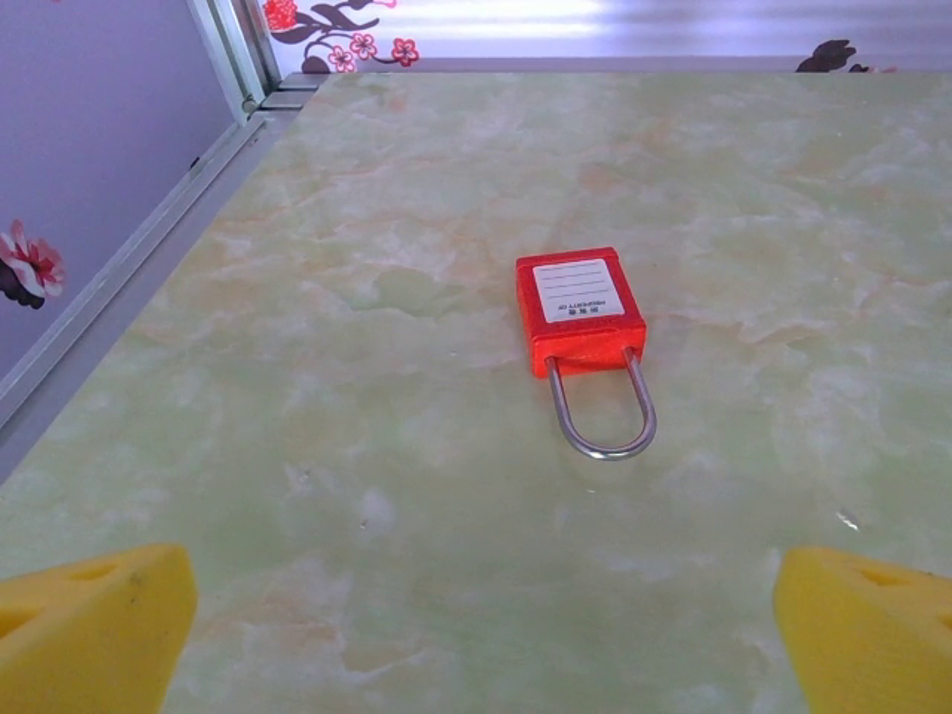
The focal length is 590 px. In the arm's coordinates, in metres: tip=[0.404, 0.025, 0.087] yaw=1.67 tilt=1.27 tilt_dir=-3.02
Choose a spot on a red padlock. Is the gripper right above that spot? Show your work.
Red padlock: pixel (583, 323)
Where the gripper would land: (502, 668)
Gap right in the picture ~ 0.030 m
Gap up in the picture ~ 0.101 m
Picture right, in the arm's axes = (cos(yaw), sin(yaw)) = (cos(1.67), sin(1.67)) = (-0.099, 0.995)
Picture up, in the arm's axes = (-sin(yaw), cos(yaw)) = (-0.995, -0.099)
Move = gap right * picture right + gap up * picture up = 0.030 * (-0.099, 0.995) + 0.101 * (-0.995, -0.099) = (-0.103, 0.020) m
Target = tip + move = (0.404, 0.025) + (-0.103, 0.020) = (0.301, 0.045) m
Distance to move = sqrt((-0.103)**2 + 0.020**2) = 0.105 m
Lined up (within 0.02 m)? 0.105 >= 0.02, so no
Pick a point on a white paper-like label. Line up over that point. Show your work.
White paper-like label: pixel (576, 290)
Where the gripper would land: (502, 668)
Gap right in the picture ~ 0.030 m
Gap up in the picture ~ 0.117 m
Picture right, in the arm's axes = (cos(yaw), sin(yaw)) = (cos(1.67), sin(1.67)) = (-0.099, 0.995)
Picture up, in the arm's axes = (-sin(yaw), cos(yaw)) = (-0.995, -0.099)
Move = gap right * picture right + gap up * picture up = 0.030 * (-0.099, 0.995) + 0.117 * (-0.995, -0.099) = (-0.119, 0.018) m
Target = tip + move = (0.404, 0.025) + (-0.119, 0.018) = (0.285, 0.043) m
Distance to move = sqrt((-0.119)**2 + 0.018**2) = 0.120 m
Lined up to begin with (within 0.02 m)? 0.120 >= 0.02, so no
